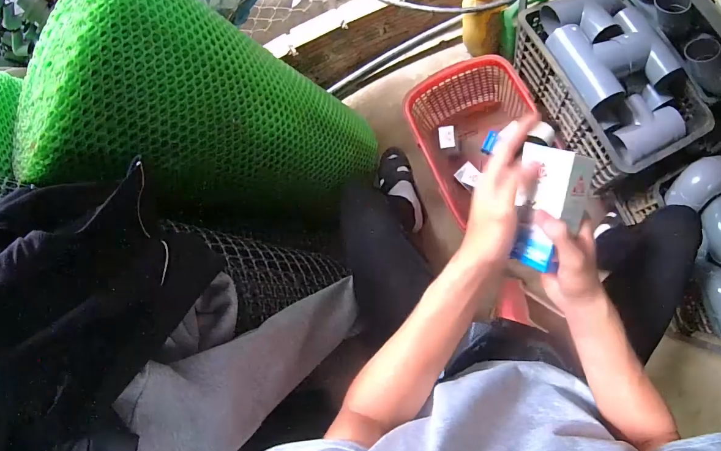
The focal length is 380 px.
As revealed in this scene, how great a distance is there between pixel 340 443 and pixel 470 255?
0.22 metres

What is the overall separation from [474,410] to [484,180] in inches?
9.09

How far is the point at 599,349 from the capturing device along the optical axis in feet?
1.10

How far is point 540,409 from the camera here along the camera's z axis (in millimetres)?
353

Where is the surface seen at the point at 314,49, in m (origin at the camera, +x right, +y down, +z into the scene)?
(-0.184, -0.592, 1.190)

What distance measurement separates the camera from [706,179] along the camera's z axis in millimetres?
606

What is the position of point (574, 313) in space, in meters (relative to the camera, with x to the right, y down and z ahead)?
(0.225, 0.094, 0.347)

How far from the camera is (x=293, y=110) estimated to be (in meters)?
0.81

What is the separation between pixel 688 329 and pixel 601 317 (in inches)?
29.52

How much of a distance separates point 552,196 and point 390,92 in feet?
3.31

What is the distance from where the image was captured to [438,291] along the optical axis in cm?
38.1

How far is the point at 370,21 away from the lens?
112.6 cm

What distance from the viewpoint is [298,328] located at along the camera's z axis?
0.51 metres

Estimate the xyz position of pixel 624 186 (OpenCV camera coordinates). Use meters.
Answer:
(0.698, -0.114, 0.829)

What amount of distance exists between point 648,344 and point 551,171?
90.0 cm

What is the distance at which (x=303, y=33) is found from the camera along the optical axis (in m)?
1.14

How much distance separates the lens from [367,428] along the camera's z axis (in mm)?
353
